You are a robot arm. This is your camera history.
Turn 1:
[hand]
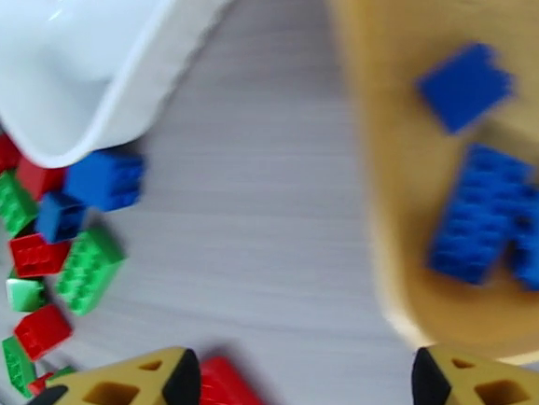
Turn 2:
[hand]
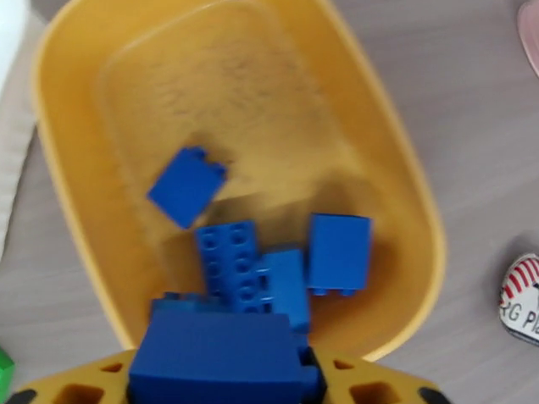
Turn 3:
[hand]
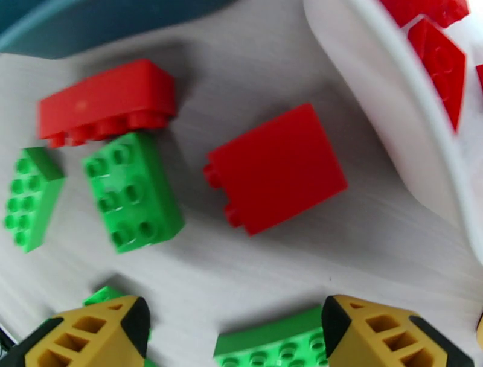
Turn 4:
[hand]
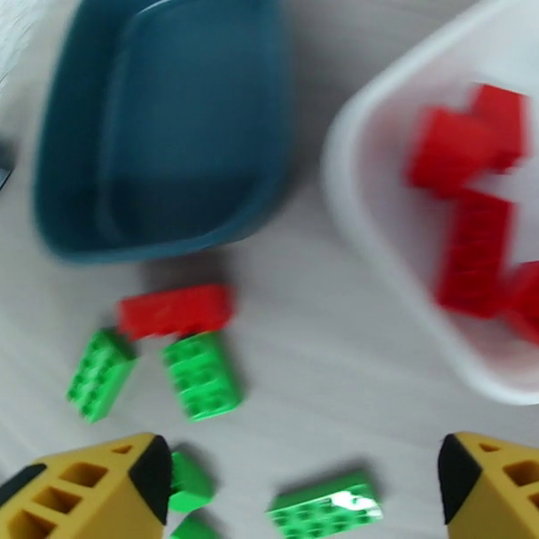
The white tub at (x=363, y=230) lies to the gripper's right.
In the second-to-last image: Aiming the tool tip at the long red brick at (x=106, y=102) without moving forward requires 5 cm left and 7 cm up.
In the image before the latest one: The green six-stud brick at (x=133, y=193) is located 7 cm from the end effector's fingertips.
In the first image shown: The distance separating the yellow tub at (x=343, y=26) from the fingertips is 11 cm.
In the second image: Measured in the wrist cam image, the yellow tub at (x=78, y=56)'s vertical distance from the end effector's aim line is 7 cm up.
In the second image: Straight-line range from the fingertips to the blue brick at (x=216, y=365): 3 cm.
